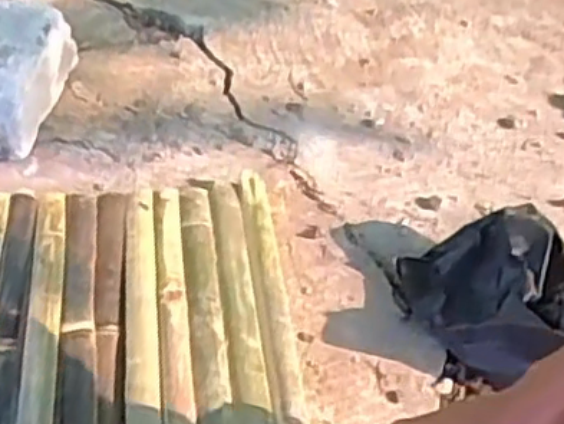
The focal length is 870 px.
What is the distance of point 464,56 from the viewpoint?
1.212 meters

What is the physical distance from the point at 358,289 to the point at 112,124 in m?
0.378

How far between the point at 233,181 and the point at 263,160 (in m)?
0.062

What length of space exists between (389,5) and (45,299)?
2.337 feet

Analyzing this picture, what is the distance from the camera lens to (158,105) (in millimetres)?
1093

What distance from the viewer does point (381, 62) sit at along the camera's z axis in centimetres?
118.5

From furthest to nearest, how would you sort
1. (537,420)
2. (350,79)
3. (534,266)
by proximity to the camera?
(350,79), (534,266), (537,420)

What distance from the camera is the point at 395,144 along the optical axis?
1.077 m

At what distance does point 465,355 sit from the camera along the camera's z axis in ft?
2.735

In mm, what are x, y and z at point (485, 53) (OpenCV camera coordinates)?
(289, -224, 1227)

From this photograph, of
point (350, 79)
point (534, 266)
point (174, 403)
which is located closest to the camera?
point (174, 403)

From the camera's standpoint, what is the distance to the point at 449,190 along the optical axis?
102.9cm

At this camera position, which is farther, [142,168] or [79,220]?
[142,168]

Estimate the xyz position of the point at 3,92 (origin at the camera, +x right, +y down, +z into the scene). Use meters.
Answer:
(-0.305, -0.131, 0.942)

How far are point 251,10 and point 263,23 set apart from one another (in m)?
0.033

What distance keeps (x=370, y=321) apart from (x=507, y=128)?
393mm

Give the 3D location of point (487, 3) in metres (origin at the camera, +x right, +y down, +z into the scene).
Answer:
(0.307, -0.312, 1.290)

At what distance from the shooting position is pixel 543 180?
106.6 centimetres

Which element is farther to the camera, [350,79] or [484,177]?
[350,79]

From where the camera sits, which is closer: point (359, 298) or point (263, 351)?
point (263, 351)

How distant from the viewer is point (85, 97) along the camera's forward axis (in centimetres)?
110.0

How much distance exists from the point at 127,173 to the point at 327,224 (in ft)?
0.792

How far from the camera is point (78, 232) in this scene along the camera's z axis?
90.1 cm
